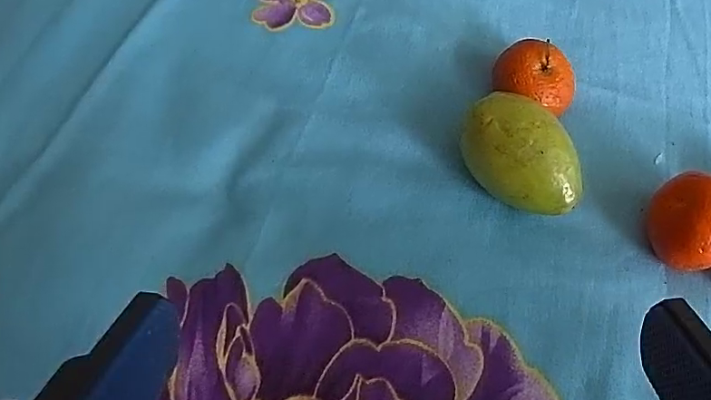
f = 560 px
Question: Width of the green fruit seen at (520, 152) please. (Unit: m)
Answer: Somewhere near 0.037 m.

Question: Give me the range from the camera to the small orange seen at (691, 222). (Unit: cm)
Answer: That's 18.6 cm.

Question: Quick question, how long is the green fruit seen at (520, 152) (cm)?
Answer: It's 5.3 cm long.

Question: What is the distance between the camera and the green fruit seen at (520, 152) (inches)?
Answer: That's 7.8 in.

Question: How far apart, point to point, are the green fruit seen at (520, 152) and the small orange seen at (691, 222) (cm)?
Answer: 7.1 cm or so.

